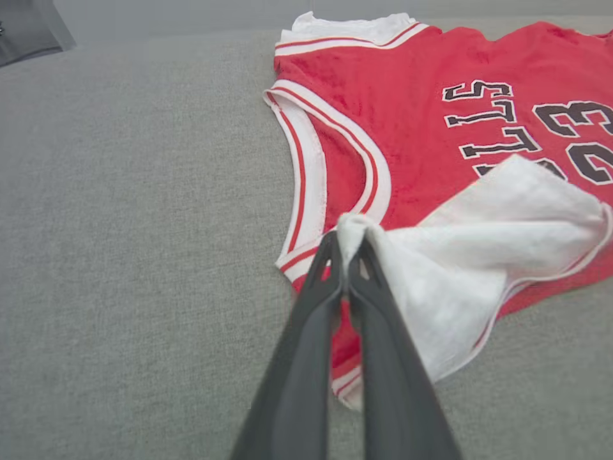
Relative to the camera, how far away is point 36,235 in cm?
20.1

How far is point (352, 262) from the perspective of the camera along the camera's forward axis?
0.09 meters

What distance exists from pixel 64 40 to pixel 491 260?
2.420ft

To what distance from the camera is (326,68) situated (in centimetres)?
26.6

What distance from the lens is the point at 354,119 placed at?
236mm

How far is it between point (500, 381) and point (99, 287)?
22.2 cm

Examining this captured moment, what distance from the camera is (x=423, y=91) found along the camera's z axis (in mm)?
252

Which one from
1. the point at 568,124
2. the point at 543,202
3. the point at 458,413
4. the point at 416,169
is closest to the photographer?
the point at 543,202

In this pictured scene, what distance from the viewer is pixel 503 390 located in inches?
5.93

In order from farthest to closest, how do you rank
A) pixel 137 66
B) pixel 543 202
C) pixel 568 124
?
pixel 137 66, pixel 568 124, pixel 543 202

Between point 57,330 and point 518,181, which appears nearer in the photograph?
point 518,181

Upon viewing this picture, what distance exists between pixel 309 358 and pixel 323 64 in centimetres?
26.7

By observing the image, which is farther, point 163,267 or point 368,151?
point 368,151

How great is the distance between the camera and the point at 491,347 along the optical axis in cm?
15.8

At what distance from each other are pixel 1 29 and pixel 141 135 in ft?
4.82

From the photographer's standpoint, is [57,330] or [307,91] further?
[307,91]

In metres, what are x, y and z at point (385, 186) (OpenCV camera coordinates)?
(0.052, -0.029, 0.200)

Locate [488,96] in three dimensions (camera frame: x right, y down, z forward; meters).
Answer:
(0.155, -0.114, 0.247)

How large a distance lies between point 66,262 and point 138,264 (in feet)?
0.14

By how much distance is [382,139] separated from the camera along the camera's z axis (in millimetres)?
226

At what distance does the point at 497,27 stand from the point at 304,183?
1.117 ft

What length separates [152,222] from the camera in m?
0.20

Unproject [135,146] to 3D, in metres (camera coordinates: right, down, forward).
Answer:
(-0.126, -0.062, 0.235)
